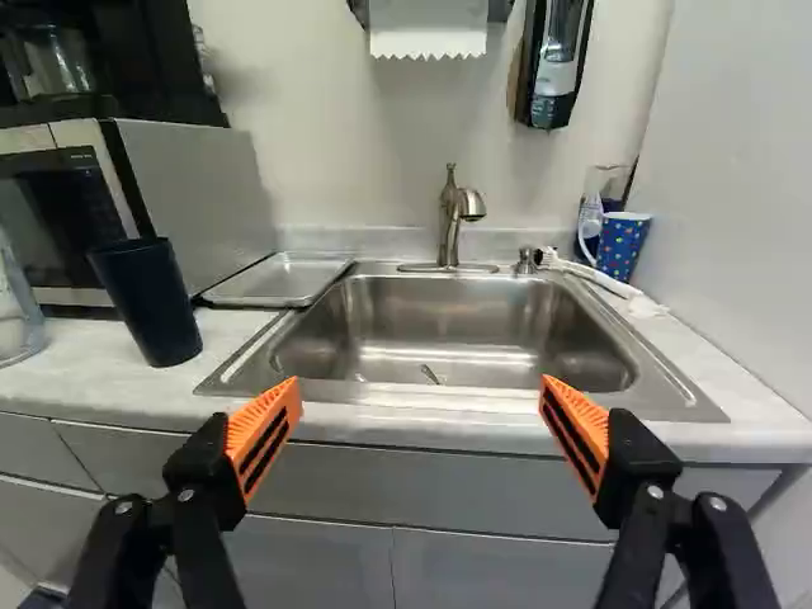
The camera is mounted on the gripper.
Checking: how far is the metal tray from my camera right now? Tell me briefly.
Roughly 0.726 m from the viewpoint.
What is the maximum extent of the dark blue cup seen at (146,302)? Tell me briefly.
0.182 m or so.
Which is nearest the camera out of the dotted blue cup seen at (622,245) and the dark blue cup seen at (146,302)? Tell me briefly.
I'd say the dark blue cup.
